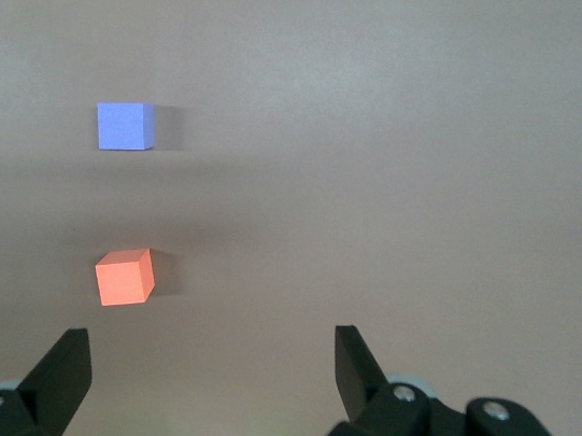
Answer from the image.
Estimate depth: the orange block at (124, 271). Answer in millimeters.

Depth: 575 millimeters.

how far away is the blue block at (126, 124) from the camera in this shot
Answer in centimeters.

Roughly 53.5 centimeters.

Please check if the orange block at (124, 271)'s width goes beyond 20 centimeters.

no

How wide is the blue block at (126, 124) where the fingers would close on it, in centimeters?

It measures about 7.3 centimeters.

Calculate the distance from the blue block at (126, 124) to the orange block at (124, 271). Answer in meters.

It comes to 0.203 meters.

